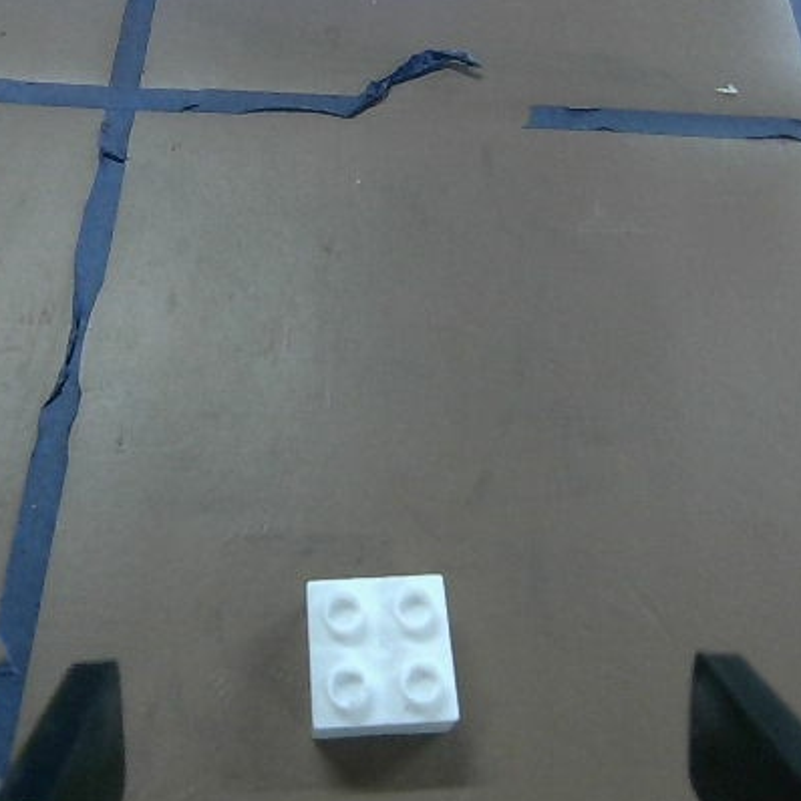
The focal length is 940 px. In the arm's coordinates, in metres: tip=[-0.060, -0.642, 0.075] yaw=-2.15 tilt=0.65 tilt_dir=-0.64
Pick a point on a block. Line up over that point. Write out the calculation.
Block: at (375, 630)
Going straight down, the gripper lands at: (380, 726)
Gap right in the image ≈ 0.000 m
Gap up in the image ≈ 0.020 m
Image right, in the arm's axes = (cos(yaw), sin(yaw)) = (cos(-2.15), sin(-2.15)) = (-0.547, -0.837)
Image up, in the arm's axes = (-sin(yaw), cos(yaw)) = (0.837, -0.547)
Move = gap right × image right + gap up × image up = 0.000 × (-0.547, -0.837) + 0.020 × (0.837, -0.547) = (0.017, -0.011) m
Target = tip + move = (-0.060, -0.642) + (0.017, -0.011) = (-0.043, -0.653) m
Length of the move = √(0.017² + (-0.011)²) = 0.02025 m
Lined up before moving (within 0.02 m)? 0.02025 ≥ 0.02, so no
